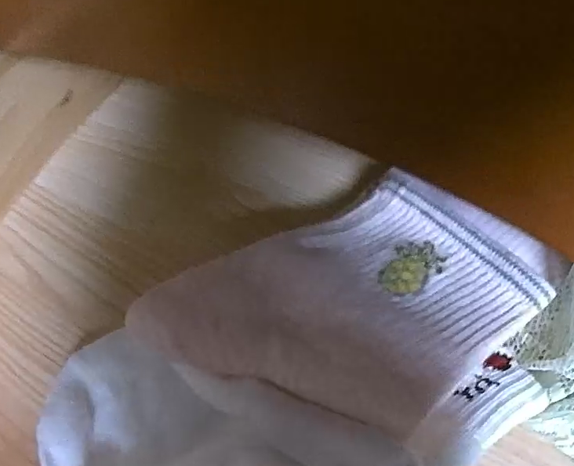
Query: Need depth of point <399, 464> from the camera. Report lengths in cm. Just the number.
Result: 10.9
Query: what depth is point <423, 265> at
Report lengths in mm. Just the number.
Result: 142
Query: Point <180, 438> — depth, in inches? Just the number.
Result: 5.3
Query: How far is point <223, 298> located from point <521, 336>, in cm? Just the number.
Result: 9.2
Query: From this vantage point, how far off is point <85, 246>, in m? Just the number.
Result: 0.191
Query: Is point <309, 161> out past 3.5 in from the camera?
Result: yes
